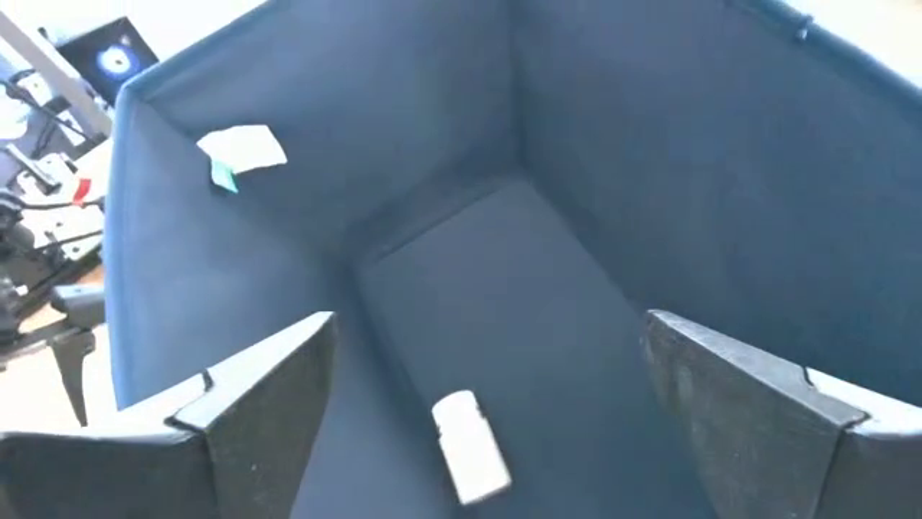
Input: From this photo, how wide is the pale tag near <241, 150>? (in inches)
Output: 1.6 inches
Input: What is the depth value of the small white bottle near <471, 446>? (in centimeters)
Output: Around 34.9 centimeters.
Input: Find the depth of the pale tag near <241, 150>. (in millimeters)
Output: The pale tag near <241, 150> sits about 295 millimeters away.
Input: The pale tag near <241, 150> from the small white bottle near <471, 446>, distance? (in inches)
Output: It comes to 10.3 inches.
